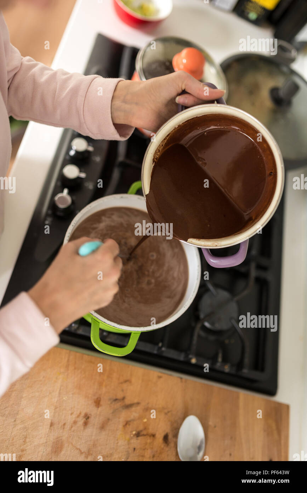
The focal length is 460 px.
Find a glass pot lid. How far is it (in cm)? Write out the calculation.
Pixel: (164, 59)
Endpoints: (138, 53), (222, 70)
Size in pixels = √((222 - 138)² + (70 - 53)²) = 86 px
Physical size ≈ 17.0 cm
Distance = focal length · physical size / size in pixels = 460 · 17.0 / 86 = 90.9 cm
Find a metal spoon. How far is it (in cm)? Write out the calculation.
Pixel: (191, 439)
Endpoints: (190, 460), (192, 414)
Size in pixels = √((192 - 190)² + (460 - 414)²) = 46 px
Physical size ≈ 7.7 cm
Distance = focal length · physical size / size in pixels = 460 · 7.7 / 46 = 77.0 cm
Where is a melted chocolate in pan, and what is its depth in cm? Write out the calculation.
Pixel: (222, 172)
Endpoints: (153, 221), (264, 138)
Size in pixels = √((264 - 153)² + (221 - 138)²) = 139 px
Physical size ≈ 20.7 cm
Distance = focal length · physical size / size in pixels = 460 · 20.7 / 139 = 68.5 cm
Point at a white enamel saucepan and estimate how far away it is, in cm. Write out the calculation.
Pixel: (268, 210)
Endpoints: (193, 106), (245, 256)
Size in pixels = √((245 - 193)² + (256 - 106)²) = 159 px
Physical size ≈ 22.0 cm
Distance = focal length · physical size / size in pixels = 460 · 22.0 / 159 = 63.6 cm
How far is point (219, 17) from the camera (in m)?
1.103
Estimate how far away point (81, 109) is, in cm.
71.2
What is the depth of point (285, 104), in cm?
98.3
